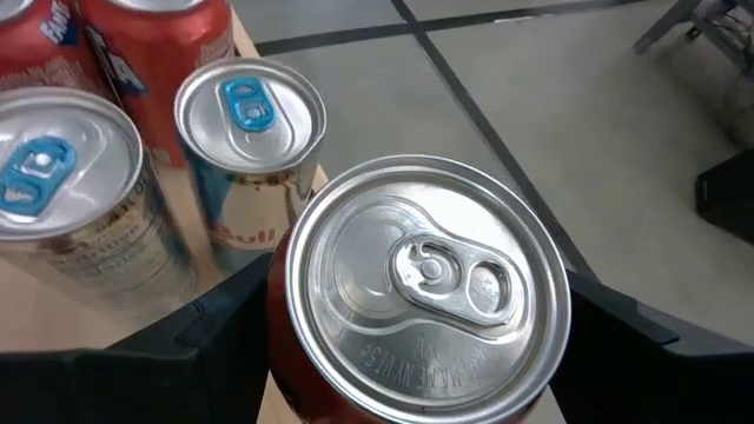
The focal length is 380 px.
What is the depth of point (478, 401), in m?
0.061
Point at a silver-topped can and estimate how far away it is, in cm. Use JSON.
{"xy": [250, 107], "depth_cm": 13.6}
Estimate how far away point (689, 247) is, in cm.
160.2
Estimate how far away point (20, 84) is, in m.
0.153
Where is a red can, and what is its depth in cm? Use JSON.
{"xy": [163, 37], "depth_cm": 16.7}
